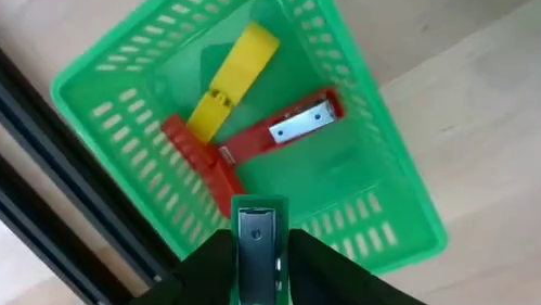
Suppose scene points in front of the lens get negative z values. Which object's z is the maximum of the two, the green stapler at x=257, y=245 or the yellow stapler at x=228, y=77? the green stapler
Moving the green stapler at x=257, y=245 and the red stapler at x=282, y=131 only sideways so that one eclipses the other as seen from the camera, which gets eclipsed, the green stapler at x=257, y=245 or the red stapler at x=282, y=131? the red stapler
